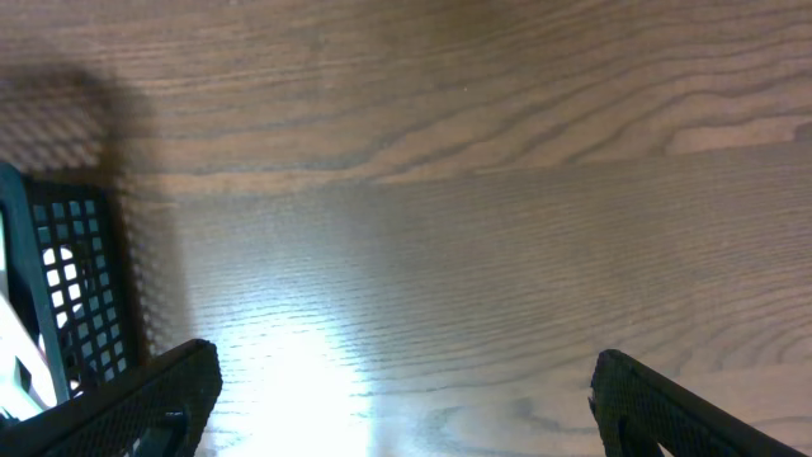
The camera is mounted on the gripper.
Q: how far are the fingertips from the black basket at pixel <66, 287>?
24.0 cm.
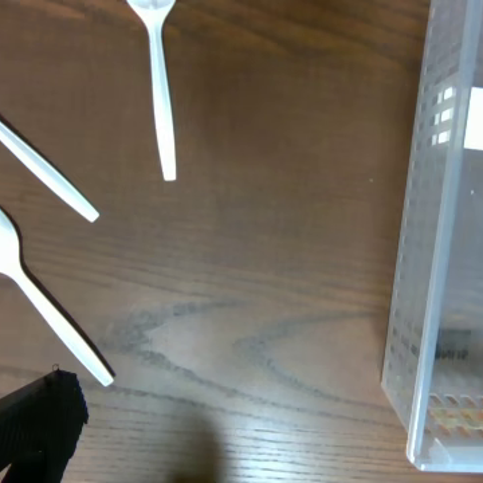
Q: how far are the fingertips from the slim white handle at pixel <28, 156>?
27.7 cm.
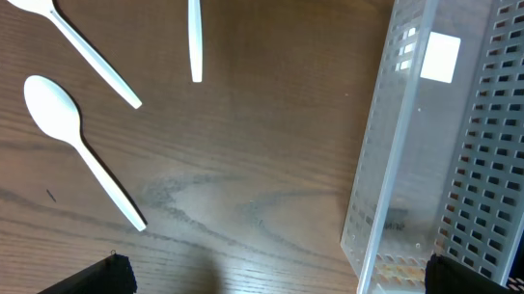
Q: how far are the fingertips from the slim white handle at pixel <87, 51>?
27.8 cm.
